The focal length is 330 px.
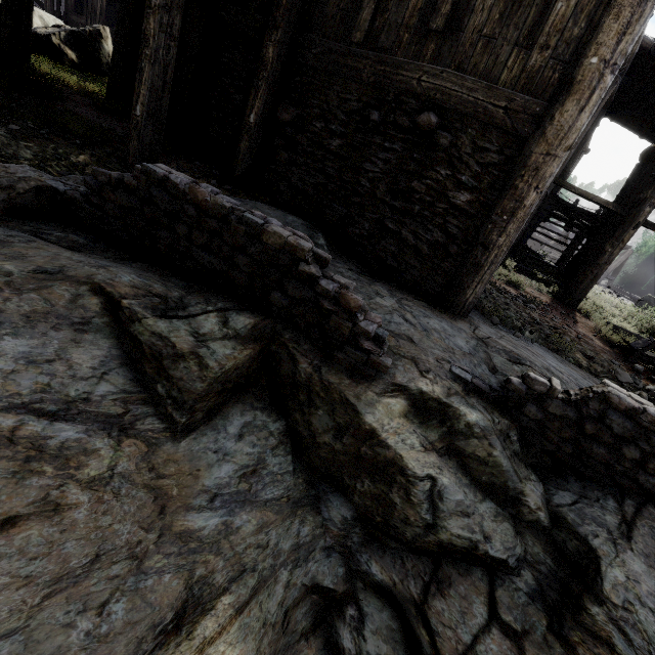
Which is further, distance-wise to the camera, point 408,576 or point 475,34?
point 475,34

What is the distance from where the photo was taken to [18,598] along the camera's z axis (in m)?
1.63

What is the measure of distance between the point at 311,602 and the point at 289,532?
743 mm

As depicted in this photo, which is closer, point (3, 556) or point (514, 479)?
point (3, 556)

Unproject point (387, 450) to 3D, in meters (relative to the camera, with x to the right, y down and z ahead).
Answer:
(0.51, 1.06, 2.80)

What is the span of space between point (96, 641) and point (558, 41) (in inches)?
274

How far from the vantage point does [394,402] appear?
3.04 meters

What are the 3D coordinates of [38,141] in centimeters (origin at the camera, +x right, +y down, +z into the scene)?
(-399, -256, 452)

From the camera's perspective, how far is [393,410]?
300 centimetres

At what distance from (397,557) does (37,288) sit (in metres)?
3.76

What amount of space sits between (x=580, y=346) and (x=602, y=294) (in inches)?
398

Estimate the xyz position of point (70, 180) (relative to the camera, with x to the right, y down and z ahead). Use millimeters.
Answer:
(-3138, -1790, 3992)

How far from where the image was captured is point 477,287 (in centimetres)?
496

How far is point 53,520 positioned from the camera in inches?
72.7

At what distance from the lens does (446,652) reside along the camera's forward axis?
268 centimetres

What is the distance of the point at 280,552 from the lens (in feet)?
8.67

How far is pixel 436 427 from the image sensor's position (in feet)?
10.4

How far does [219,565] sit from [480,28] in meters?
6.65

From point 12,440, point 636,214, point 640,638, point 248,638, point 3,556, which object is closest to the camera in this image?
point 3,556

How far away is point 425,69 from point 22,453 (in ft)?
20.5

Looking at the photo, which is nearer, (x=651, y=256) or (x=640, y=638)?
(x=640, y=638)

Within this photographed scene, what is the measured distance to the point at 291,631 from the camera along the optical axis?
105 inches

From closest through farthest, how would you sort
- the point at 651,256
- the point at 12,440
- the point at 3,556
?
the point at 3,556, the point at 12,440, the point at 651,256
